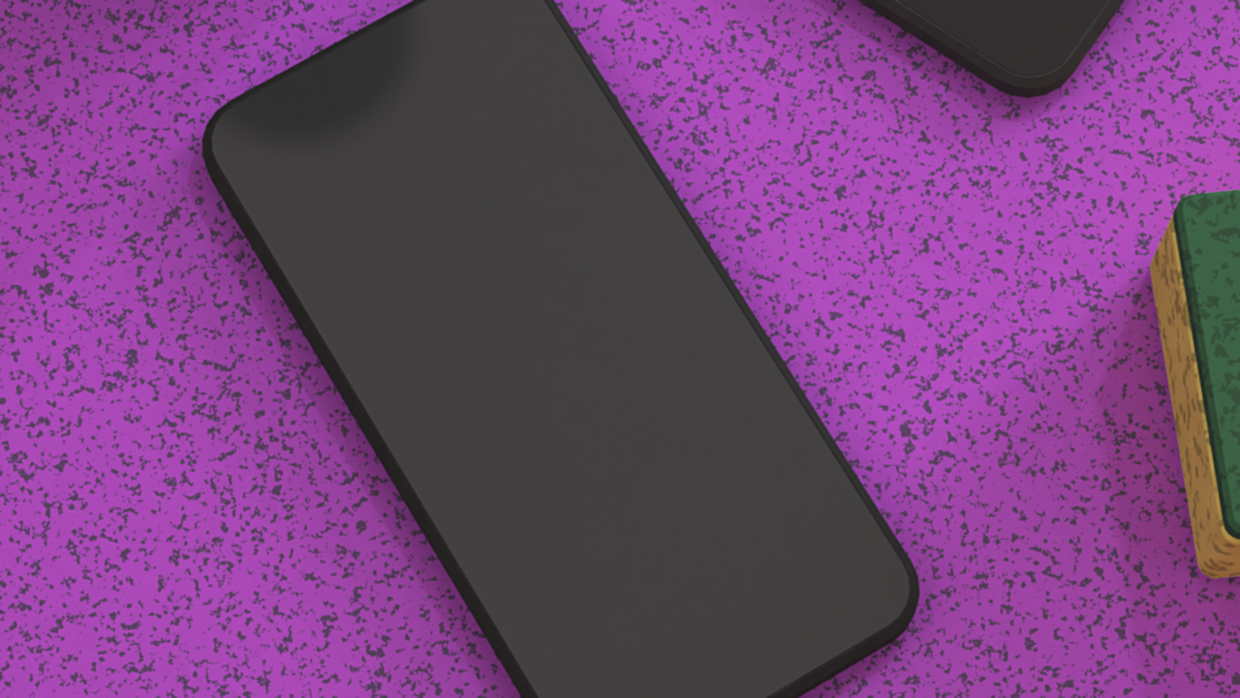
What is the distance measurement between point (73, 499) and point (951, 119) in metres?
0.181

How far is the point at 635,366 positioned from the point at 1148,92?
114 millimetres

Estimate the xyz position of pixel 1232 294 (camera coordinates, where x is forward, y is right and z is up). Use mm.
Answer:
(667, 109, 10)

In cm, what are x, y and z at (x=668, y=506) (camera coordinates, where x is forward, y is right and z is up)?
(68.3, 0.9, -2.9)

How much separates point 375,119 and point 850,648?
0.134 m

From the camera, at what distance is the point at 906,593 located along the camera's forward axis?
678 mm

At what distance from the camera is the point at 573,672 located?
2.210 ft

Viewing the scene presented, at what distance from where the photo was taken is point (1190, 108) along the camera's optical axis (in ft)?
2.347

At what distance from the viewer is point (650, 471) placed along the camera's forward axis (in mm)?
685

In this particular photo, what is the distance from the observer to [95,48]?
28.22 inches

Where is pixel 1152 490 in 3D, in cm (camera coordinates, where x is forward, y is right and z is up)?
(69.3, 9.8, -2.6)

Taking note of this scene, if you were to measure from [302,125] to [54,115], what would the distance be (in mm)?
49

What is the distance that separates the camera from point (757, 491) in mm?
684

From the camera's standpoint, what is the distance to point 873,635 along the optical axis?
2.219ft

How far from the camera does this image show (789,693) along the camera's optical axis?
26.53 inches

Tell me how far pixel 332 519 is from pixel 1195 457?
0.158 metres

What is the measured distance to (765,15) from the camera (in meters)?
0.720

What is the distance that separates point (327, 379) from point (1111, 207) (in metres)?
0.151
